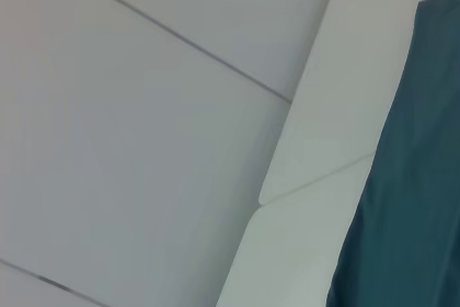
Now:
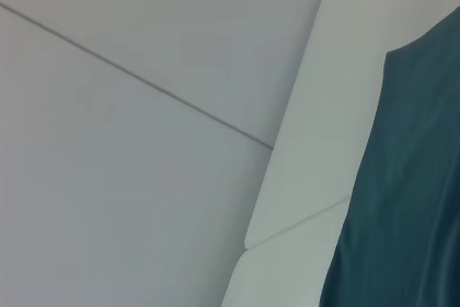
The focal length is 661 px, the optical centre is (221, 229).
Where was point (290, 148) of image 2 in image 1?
[310, 102]
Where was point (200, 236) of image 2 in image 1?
[214, 190]
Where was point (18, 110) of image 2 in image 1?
[30, 52]
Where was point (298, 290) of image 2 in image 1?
[314, 248]
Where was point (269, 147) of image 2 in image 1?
[288, 101]
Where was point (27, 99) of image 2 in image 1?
[40, 41]
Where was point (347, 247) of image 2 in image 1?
[369, 205]
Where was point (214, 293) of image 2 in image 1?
[225, 249]
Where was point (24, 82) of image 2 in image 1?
[37, 23]
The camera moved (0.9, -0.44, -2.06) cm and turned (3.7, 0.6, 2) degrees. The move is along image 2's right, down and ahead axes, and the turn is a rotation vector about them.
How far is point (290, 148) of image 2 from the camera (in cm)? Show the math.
Same point in image 1: (310, 102)
Lens distortion: small
Without the rotation = (310, 102) rotated by (-3.7, -0.6, -2) degrees = (298, 143)
Disparity in x = 298 − 290 = 8 px, too small to triangulate
Depth by eye ≈ 93.5 cm
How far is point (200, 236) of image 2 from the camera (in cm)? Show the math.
Same point in image 1: (214, 190)
Lens distortion: small
Without the rotation = (214, 190) rotated by (-3.7, -0.6, -2) degrees = (206, 233)
Disparity in x = 206 − 200 = 6 px, too small to triangulate
Depth by eye ≈ 99.2 cm
